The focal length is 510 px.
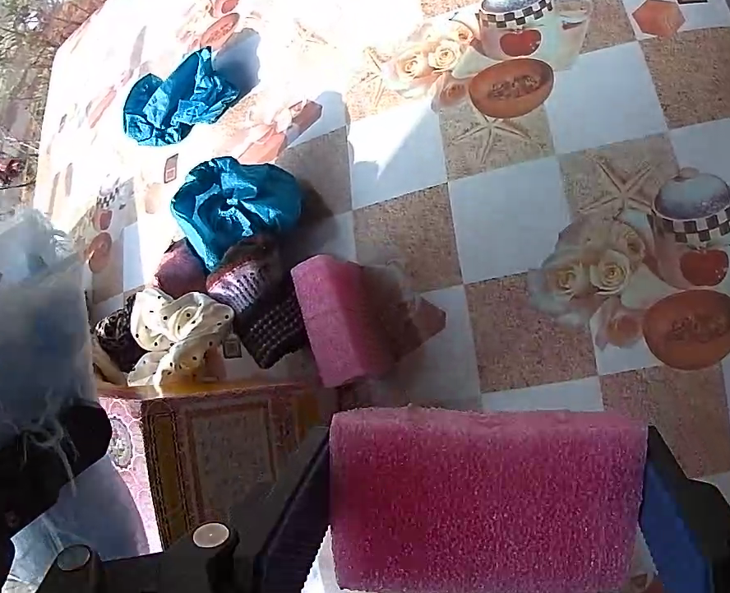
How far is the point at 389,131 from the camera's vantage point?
0.320 metres

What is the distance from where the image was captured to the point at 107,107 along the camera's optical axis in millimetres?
518

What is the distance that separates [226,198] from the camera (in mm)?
317

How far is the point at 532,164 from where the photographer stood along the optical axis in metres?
0.270

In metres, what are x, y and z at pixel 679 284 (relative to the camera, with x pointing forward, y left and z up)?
(0.223, -0.159, 0.007)

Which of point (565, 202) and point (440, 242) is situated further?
point (440, 242)

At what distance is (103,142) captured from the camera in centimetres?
51.0

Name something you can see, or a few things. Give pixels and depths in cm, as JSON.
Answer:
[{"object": "pink foam block", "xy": [478, 505], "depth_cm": 9.7}, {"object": "teal cloth", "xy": [235, 209], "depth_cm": 31.0}, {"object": "tabletop", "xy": [643, 169], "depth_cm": 23.7}]

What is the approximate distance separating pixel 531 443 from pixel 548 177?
8.08 inches

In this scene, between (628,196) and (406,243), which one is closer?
(628,196)

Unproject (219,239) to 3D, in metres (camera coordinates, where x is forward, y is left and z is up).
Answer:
(0.315, 0.094, 0.035)

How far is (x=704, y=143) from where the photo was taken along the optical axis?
219 millimetres

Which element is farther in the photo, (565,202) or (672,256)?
(565,202)

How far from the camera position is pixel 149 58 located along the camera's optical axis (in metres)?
0.486

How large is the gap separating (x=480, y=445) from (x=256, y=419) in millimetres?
174

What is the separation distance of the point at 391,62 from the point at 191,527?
0.995 feet

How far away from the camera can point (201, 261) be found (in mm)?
348

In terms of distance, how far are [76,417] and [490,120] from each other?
26.8 cm
